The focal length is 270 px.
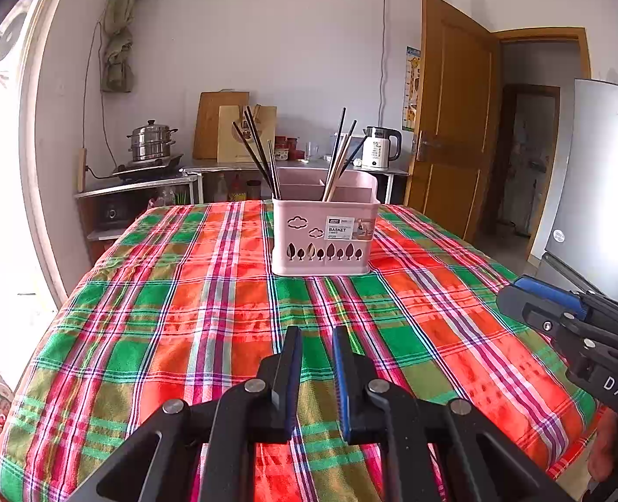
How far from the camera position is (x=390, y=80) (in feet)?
5.133

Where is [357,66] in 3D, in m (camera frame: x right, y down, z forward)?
(0.312, -1.260, 1.486)

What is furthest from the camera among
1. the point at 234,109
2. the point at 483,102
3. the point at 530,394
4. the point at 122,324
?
the point at 483,102

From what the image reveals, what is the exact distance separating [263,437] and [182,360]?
0.203 m

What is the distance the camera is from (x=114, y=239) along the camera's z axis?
4.065 ft

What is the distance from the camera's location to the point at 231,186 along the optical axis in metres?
1.556

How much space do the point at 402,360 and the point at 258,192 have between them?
1514 mm

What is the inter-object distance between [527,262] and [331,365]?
3075 mm

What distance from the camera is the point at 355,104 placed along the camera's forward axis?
5.280 ft

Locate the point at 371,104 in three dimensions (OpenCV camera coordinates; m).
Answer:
(0.423, -1.026, 1.625)

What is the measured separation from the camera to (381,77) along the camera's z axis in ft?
5.063

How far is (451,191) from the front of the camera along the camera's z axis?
158.2cm

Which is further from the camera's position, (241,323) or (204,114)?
(204,114)

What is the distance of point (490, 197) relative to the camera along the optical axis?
2.711 metres

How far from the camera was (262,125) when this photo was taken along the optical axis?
4.345 ft

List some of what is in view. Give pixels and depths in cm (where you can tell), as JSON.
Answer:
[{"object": "plaid tablecloth", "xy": [191, 308], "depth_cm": 29.6}, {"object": "wooden door", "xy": [453, 112], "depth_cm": 131.8}, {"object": "fridge", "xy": [615, 186]}, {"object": "steamer pot", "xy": [150, 140], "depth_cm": 116.1}, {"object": "pink utensil basket", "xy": [322, 238], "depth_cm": 37.2}]

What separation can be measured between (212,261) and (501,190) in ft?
11.897

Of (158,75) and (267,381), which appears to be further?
(158,75)
